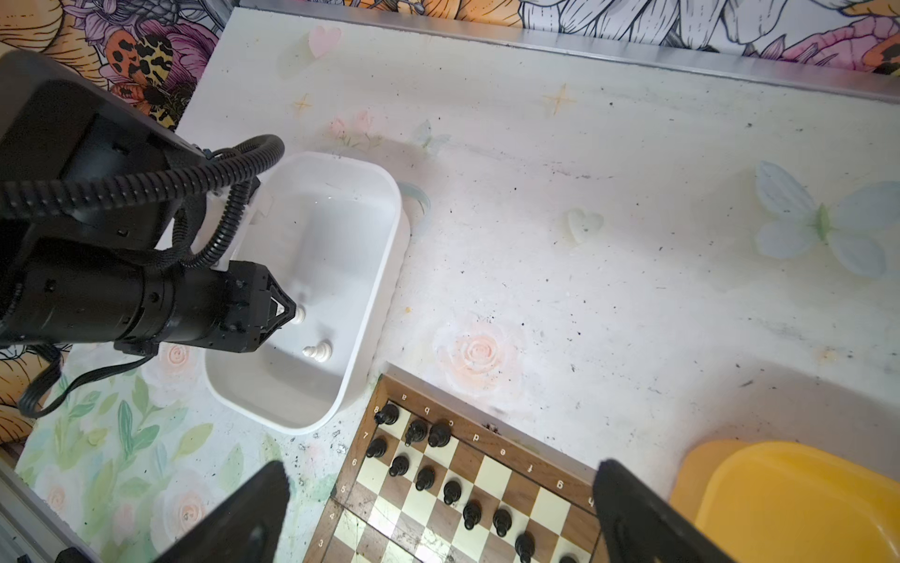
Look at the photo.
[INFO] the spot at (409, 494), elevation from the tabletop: 1.6 cm
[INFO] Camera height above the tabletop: 31.9 cm
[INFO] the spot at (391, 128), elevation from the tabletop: 0.0 cm
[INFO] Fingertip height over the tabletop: 22.0 cm
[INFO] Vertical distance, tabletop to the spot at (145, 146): 22.3 cm
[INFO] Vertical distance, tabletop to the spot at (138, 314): 18.0 cm
